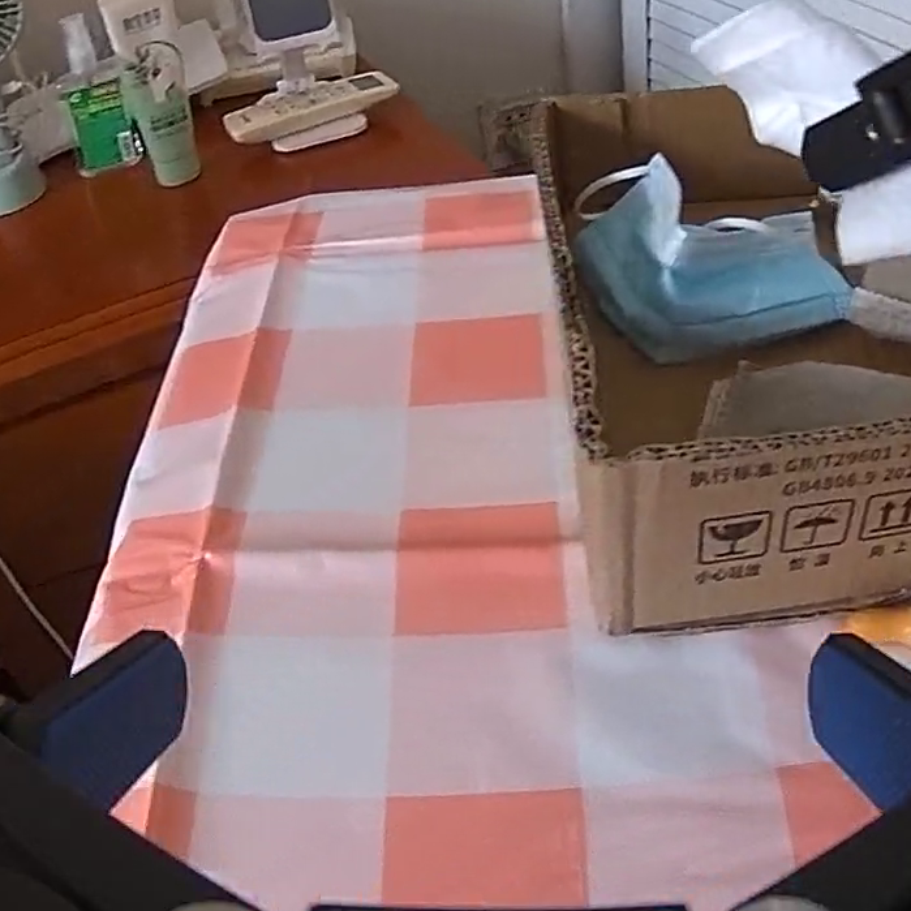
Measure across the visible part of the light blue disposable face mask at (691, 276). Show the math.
Physical size ≈ 7.0 cm
Edges: (615, 327), (770, 224)
Size in pixels = sqrt((770 - 615)^2 + (327 - 224)^2) = 186 px
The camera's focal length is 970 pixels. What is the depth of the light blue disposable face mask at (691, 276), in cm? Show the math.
Distance = focal length * physical size / size in pixels = 970 * 7.0 / 186 = 36.5 cm
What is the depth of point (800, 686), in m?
0.274
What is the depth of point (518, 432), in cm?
37.0
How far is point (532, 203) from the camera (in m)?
0.499
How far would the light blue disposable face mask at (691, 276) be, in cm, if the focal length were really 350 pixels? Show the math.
Distance = focal length * physical size / size in pixels = 350 * 7.0 / 186 = 13.2 cm
